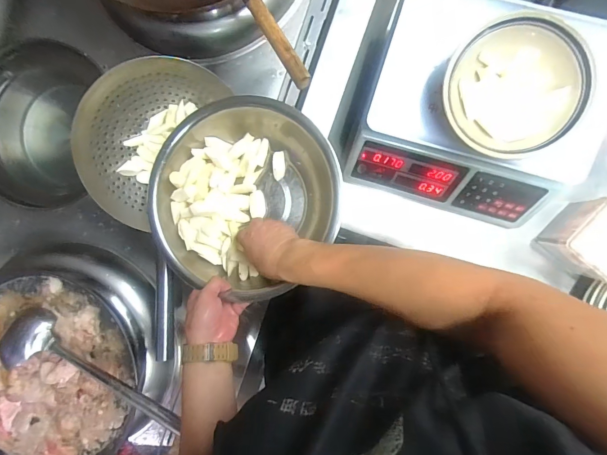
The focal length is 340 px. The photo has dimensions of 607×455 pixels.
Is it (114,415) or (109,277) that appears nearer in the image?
(114,415)

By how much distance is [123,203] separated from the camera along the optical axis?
1.907ft

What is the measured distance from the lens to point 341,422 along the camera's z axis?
0.981ft

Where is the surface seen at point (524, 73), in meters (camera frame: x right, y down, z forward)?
(0.305, -0.216, 0.518)

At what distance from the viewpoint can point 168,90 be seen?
57.0 centimetres

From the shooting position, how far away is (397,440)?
24.3 centimetres

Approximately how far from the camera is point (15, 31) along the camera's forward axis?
0.597 meters

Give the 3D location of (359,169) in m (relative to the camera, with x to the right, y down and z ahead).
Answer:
(0.097, -0.105, 0.633)

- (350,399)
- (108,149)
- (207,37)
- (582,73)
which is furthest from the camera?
(207,37)

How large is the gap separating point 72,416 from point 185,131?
0.540 metres

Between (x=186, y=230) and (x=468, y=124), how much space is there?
0.471 metres

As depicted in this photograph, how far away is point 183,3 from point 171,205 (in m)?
0.352

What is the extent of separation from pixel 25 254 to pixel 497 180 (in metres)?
0.892

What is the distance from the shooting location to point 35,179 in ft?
2.068

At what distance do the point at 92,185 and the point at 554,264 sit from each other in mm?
841

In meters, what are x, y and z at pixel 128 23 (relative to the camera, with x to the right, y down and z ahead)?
(-0.321, -0.372, 0.590)

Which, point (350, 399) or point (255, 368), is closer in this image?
point (350, 399)

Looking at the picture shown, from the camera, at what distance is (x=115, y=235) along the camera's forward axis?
665mm

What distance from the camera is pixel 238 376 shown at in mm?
640

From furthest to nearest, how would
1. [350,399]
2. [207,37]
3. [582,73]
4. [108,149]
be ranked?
[207,37]
[108,149]
[582,73]
[350,399]

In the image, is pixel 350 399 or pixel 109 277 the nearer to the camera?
pixel 350 399

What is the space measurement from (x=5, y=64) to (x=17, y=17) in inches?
4.21

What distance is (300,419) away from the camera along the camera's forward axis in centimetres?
30.8
